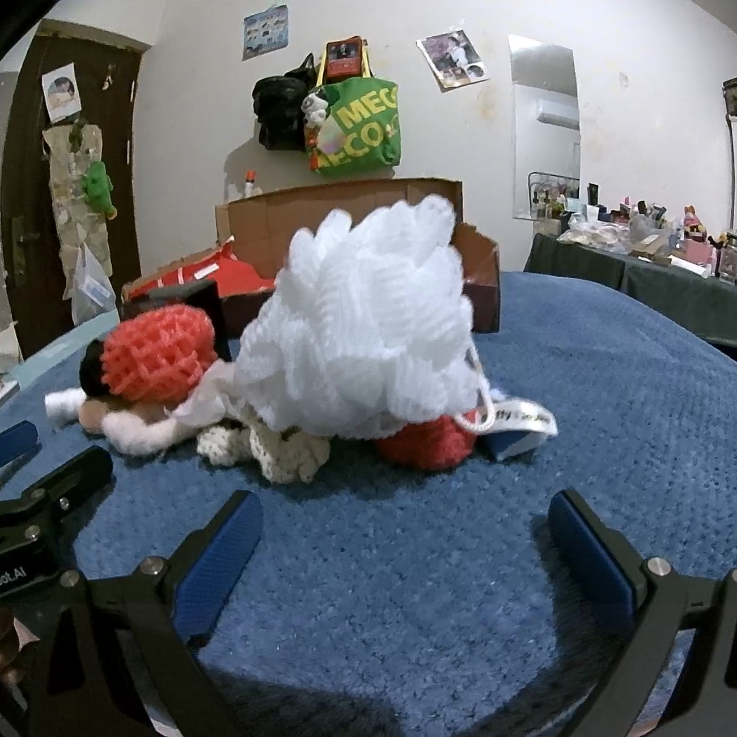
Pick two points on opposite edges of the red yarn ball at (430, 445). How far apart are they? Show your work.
Physical size ≈ 3.7 cm
Edge pixels: (384, 457), (474, 435)
Apparent size = √((474 - 384)² + (457 - 435)²) = 93 px
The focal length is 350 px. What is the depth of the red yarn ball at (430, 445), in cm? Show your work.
Depth = focal length × physical size / apparent size = 350 × 3.7 / 93 = 13.9 cm
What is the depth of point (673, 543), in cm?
9.2
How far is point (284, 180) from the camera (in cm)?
114.7
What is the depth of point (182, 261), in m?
0.35
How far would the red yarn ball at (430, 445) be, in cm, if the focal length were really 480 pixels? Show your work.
Depth = focal length × physical size / apparent size = 480 × 3.7 / 93 = 19.1 cm
